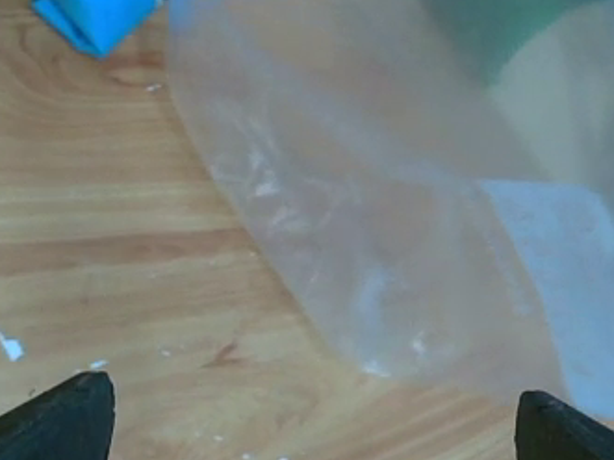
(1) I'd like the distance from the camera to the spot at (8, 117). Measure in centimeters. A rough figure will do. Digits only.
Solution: 34
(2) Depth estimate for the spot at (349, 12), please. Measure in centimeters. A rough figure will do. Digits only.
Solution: 52
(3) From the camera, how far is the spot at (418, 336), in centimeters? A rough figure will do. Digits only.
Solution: 51
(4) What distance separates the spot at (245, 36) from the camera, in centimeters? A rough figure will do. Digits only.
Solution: 46
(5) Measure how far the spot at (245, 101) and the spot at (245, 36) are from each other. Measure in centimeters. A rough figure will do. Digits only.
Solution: 4
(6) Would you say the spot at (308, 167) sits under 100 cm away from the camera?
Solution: yep
